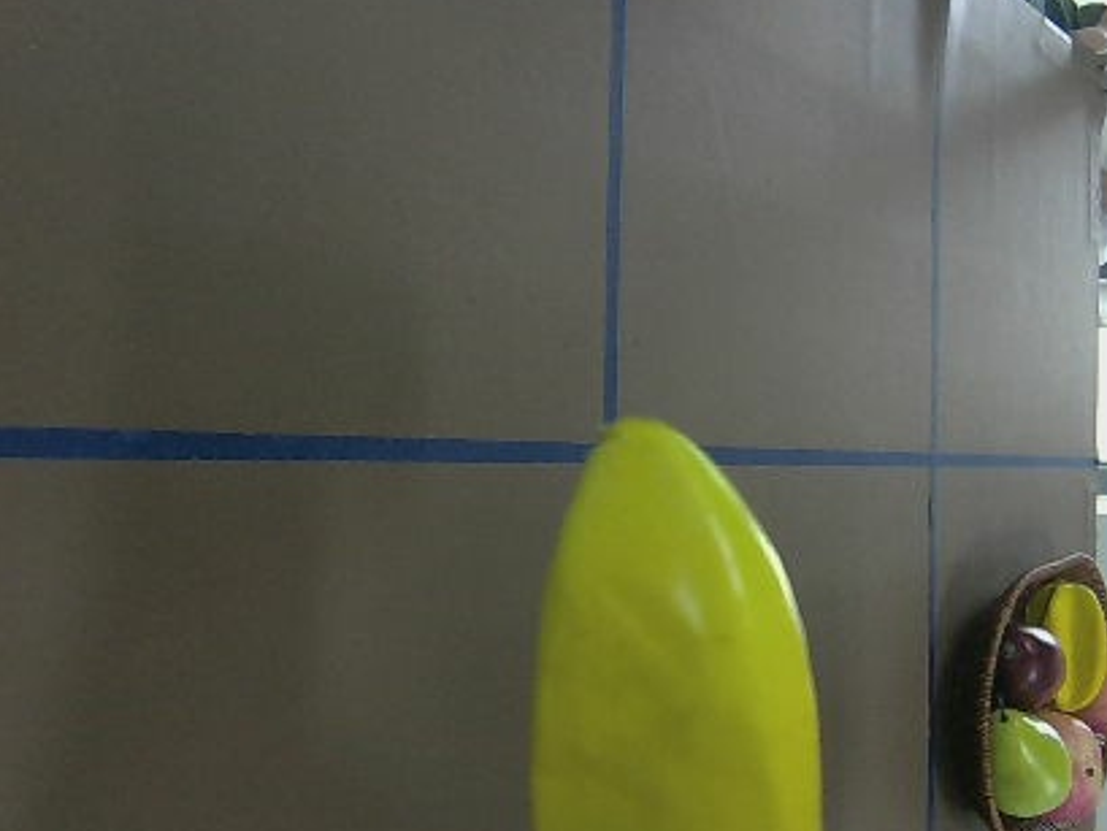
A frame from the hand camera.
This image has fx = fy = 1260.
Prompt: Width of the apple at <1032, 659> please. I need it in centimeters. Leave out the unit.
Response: 5.1

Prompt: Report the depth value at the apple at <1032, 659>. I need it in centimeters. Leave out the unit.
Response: 94.6

